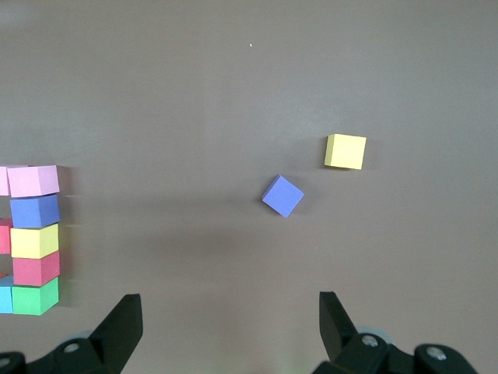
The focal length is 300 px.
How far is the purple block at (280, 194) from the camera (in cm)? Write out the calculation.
Physical span ≈ 6.4 cm
Edges: (269, 186), (295, 206)
Span in pixels = sqrt((295 - 269)^2 + (206 - 186)^2) = 33 px
Depth = focal length * physical span / span in pixels = 300 * 6.4 / 33 = 58.2 cm
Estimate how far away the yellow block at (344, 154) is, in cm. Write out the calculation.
Physical span ≈ 6.1 cm
Edges: (343, 167), (347, 135)
Span in pixels = sqrt((347 - 343)^2 + (167 - 135)^2) = 32 px
Depth = focal length * physical span / span in pixels = 300 * 6.1 / 32 = 57.2 cm
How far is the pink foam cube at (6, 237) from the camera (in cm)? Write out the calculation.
Physical span ≈ 7.3 cm
Edges: (6, 219), (6, 253)
Span in pixels = 253 - 219 = 34 px
Depth = focal length * physical span / span in pixels = 300 * 7.3 / 34 = 64.4 cm
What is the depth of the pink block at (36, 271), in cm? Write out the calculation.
Physical span ≈ 6.0 cm
Edges: (35, 258), (39, 286)
Span in pixels = sqrt((39 - 35)^2 + (286 - 258)^2) = 28 px
Depth = focal length * physical span / span in pixels = 300 * 6.0 / 28 = 64.3 cm
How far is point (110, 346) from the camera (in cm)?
11.9
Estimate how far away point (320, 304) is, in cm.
23.3
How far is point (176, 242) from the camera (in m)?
0.674
